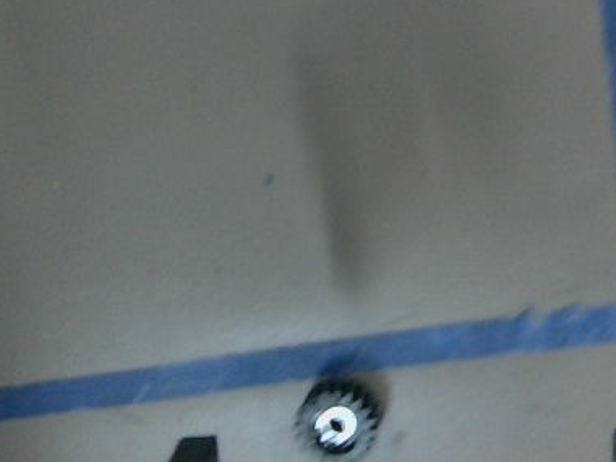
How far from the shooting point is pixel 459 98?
7.44 inches

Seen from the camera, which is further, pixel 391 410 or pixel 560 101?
pixel 391 410

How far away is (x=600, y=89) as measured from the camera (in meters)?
0.182

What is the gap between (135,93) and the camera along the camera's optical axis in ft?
0.672

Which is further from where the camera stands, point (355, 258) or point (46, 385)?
point (46, 385)

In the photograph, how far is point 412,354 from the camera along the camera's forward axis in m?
0.204

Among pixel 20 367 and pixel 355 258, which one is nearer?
pixel 355 258

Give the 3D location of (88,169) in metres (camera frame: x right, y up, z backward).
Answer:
(-0.061, 0.017, -0.212)

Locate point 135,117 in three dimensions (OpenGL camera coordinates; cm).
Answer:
(-4.7, 3.1, -20.6)

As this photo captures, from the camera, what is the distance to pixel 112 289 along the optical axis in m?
0.217

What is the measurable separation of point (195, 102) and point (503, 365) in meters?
0.108

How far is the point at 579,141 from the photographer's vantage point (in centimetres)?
18.5

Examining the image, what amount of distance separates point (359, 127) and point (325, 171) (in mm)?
15

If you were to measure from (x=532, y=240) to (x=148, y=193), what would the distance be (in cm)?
10.4

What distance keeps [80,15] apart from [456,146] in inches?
4.19

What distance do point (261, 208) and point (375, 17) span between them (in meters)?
0.059

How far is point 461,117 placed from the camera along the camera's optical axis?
0.623 ft

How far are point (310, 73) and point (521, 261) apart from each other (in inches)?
2.90

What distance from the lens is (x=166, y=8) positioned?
199 millimetres

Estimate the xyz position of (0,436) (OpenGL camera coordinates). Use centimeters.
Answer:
(-9.1, -6.1, -23.3)

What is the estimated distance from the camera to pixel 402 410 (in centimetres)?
20.8
